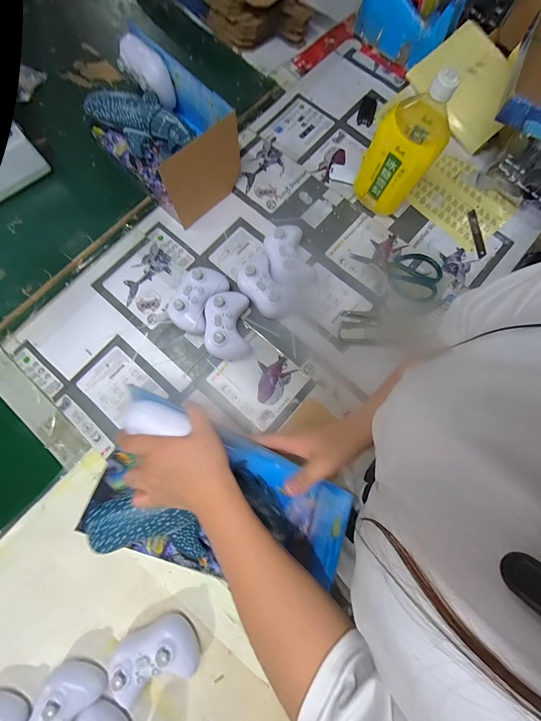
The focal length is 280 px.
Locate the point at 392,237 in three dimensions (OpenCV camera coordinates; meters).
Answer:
(0.228, -0.229, 0.529)

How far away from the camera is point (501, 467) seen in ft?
0.511

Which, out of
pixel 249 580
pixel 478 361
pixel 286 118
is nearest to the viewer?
pixel 478 361

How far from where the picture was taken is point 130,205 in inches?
21.64

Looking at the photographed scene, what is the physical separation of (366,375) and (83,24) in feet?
3.333

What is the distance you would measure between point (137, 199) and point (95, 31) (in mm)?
478

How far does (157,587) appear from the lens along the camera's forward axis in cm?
41.1

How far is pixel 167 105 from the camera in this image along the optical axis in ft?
1.611

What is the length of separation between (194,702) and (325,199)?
808 millimetres

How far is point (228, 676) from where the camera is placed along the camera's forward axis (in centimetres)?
38.3

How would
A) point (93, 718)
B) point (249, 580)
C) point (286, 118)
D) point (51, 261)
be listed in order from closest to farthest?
point (249, 580) → point (93, 718) → point (51, 261) → point (286, 118)

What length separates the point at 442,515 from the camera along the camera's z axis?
0.548 ft

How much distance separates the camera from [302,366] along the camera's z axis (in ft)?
1.566

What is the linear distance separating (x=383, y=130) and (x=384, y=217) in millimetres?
150

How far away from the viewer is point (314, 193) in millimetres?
552

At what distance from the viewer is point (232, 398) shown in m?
0.464

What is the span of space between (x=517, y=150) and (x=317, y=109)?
1.249 ft

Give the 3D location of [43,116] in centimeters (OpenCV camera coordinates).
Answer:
(-48.3, -51.9, 60.3)

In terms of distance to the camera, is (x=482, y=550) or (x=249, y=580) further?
(x=249, y=580)

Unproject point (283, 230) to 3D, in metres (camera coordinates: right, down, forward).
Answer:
(0.022, -0.220, 0.483)

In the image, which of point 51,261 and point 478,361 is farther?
point 51,261

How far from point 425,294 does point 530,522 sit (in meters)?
0.435
